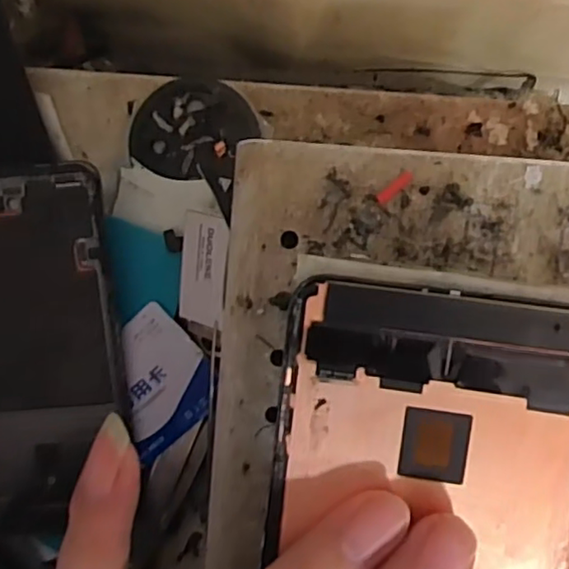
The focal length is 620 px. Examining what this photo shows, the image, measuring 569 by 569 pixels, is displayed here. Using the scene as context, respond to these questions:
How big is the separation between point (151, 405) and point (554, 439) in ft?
0.593

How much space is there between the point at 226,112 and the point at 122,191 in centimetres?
5.7

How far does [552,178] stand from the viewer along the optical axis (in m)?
0.189

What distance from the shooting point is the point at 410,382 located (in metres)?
0.146

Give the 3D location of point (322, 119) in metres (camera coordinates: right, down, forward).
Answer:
(0.016, -0.072, 0.270)

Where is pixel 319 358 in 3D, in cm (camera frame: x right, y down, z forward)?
(0.8, 1.7, 14.8)

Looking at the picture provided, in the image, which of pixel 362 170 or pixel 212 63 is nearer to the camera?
pixel 362 170

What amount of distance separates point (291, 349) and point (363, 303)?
2.0cm

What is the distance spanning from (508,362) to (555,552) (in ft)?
0.152

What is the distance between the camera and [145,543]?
284 mm

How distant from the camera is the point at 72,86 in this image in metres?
0.281

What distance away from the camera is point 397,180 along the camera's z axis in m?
0.194

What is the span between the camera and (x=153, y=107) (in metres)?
0.272

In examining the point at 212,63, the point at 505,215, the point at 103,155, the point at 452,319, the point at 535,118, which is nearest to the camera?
the point at 452,319

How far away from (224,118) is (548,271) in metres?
0.150

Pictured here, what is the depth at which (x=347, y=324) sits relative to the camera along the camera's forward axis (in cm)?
14.7

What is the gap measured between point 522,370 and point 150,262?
171 mm

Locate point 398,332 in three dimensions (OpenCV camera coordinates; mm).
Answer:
(27, 11, 146)

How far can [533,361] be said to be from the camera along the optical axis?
0.144 m

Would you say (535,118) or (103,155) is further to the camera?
(103,155)

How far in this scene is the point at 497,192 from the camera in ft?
0.630

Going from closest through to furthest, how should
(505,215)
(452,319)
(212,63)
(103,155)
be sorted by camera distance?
(452,319)
(505,215)
(103,155)
(212,63)

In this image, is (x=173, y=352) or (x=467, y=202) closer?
(x=467, y=202)
